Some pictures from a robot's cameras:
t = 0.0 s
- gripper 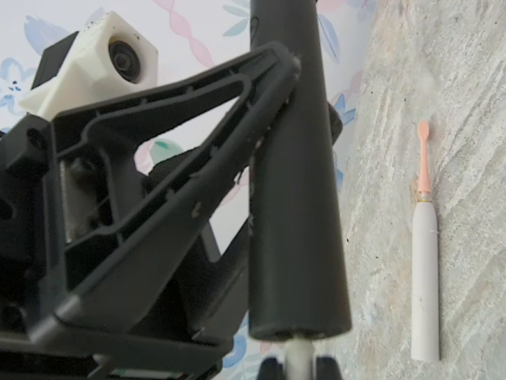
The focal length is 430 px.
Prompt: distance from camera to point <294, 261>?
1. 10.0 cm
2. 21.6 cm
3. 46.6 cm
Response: 1.

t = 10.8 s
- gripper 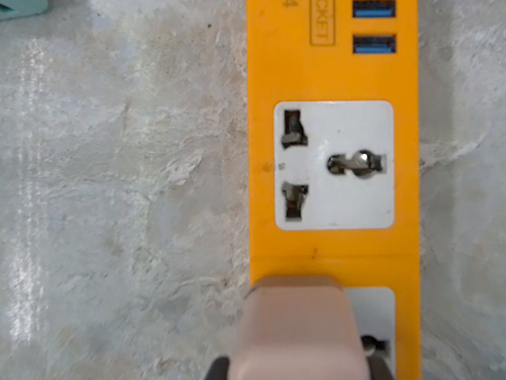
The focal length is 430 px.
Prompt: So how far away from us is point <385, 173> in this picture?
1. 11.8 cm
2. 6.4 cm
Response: 1.

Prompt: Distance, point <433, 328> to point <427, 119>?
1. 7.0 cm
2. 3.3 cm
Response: 1.

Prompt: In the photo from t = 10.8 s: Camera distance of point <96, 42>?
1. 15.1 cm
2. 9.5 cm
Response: 1.

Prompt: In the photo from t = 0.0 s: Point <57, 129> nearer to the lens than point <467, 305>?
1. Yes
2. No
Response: 1.

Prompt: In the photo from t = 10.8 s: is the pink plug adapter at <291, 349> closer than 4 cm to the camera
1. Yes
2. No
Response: 2.

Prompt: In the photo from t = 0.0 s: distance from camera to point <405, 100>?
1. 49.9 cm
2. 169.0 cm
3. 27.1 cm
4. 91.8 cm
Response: 1.

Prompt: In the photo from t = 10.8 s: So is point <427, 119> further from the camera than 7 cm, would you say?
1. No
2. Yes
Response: 2.

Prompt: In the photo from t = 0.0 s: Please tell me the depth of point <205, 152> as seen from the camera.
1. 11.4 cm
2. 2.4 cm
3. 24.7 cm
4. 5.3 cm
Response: 1.

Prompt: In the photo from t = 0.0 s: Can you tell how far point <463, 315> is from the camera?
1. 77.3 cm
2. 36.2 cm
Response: 2.

